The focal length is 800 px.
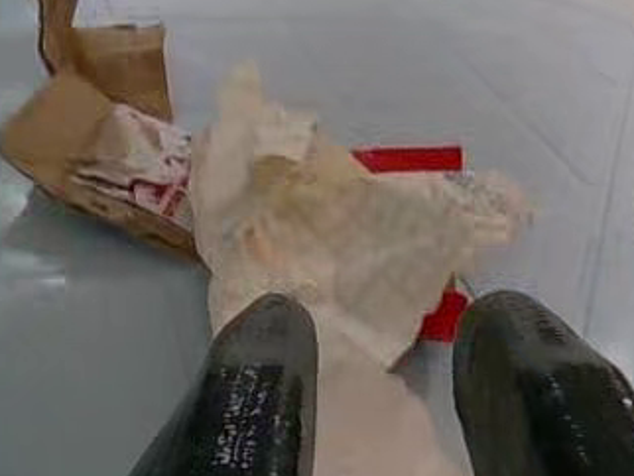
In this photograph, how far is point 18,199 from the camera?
0.945 ft

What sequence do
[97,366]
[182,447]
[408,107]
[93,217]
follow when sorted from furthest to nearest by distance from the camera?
[408,107] > [93,217] > [97,366] > [182,447]

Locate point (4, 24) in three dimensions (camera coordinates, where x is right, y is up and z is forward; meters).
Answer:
(-0.161, 0.110, 0.416)

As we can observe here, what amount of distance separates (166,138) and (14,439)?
162 millimetres

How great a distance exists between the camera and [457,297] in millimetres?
264

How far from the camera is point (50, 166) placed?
0.287 metres

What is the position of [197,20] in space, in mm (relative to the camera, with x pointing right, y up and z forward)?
(-71, 129, 482)

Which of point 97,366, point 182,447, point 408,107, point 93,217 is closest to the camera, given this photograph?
point 182,447

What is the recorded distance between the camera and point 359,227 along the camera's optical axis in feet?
0.879

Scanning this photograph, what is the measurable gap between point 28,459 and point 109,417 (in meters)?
0.024

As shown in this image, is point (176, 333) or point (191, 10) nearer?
point (176, 333)

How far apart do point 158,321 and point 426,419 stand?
8.7 centimetres

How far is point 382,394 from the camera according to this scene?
23.9 cm

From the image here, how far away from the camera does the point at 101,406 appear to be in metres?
0.214

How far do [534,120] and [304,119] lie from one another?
0.258 m

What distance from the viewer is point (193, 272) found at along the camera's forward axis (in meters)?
0.275

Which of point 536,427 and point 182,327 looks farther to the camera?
point 182,327

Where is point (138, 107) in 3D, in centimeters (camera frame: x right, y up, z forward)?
(-7.8, 5.7, 35.1)

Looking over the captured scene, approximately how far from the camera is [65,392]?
21.6 cm

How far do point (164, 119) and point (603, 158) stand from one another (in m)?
0.240

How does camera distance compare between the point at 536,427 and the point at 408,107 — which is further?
the point at 408,107

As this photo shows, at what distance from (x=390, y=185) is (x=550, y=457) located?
21.0cm

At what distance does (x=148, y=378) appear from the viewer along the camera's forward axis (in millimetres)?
227
